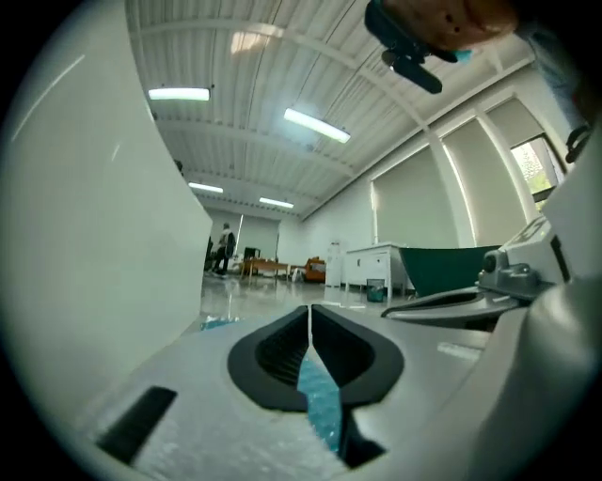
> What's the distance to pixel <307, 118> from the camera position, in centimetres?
183.9
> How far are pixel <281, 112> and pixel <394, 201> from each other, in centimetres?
268.7
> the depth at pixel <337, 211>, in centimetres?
420.5
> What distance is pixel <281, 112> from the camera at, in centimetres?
202.2
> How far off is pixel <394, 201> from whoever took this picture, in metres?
2.556
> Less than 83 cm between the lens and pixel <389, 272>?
No
